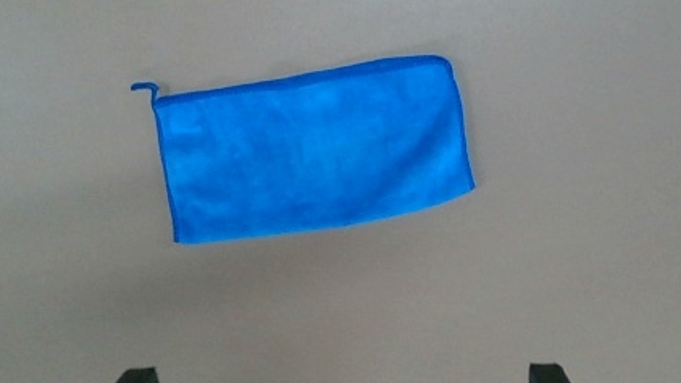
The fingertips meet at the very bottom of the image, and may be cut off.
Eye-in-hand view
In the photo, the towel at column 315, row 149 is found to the left of the gripper.
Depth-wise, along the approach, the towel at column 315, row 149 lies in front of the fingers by 43.5 centimetres.
